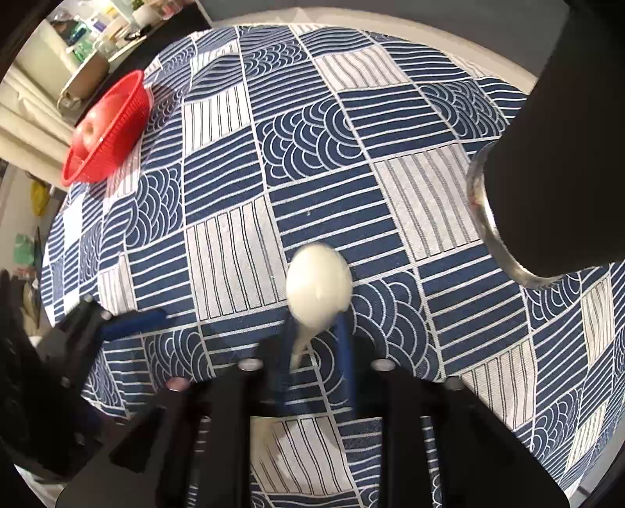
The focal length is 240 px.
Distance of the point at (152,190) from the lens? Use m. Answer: 0.189m.
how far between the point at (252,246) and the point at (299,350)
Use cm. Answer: I'd say 7.3cm.
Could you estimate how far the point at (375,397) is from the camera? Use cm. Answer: Maybe 6.8cm.
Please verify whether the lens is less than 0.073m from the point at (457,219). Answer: no
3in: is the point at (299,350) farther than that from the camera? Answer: yes
